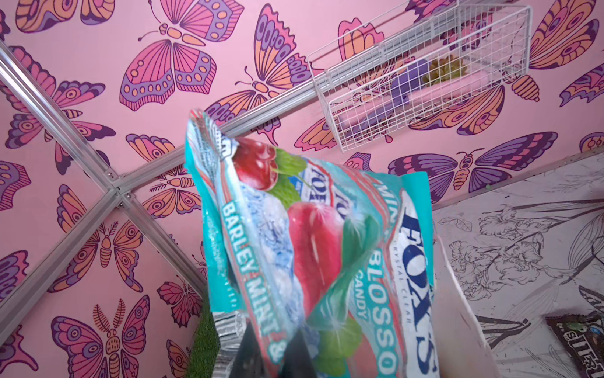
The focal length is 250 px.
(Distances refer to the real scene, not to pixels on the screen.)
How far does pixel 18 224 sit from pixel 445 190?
2.979 feet

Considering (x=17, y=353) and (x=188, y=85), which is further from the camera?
(x=188, y=85)

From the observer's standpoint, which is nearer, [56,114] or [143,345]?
[56,114]

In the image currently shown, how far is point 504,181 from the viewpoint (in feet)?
2.23

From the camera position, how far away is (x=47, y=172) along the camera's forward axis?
431mm

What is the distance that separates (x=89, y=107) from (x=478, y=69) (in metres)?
0.70

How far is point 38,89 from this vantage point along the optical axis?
437 millimetres

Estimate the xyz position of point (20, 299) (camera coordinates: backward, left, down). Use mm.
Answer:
(-315, 413, 153)

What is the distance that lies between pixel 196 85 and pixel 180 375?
25.60 inches

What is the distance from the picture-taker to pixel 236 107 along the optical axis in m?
0.52

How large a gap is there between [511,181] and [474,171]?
9.0cm

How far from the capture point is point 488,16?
0.49 metres

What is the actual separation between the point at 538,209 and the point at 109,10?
0.93 m

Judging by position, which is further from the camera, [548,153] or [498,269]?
[548,153]

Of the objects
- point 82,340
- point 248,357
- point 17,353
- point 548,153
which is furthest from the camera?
point 548,153

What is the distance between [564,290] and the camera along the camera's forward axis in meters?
0.46

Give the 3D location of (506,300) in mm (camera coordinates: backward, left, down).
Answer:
(-474, -353, 182)

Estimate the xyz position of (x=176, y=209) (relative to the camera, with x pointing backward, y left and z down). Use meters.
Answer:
(-0.627, 0.337, 0.052)

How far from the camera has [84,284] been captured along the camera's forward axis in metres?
0.43

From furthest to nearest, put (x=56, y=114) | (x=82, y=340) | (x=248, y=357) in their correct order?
(x=56, y=114) > (x=82, y=340) > (x=248, y=357)

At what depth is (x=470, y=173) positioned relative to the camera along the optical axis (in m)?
0.68

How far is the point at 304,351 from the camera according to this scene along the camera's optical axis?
7.5cm

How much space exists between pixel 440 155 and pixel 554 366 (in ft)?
1.31
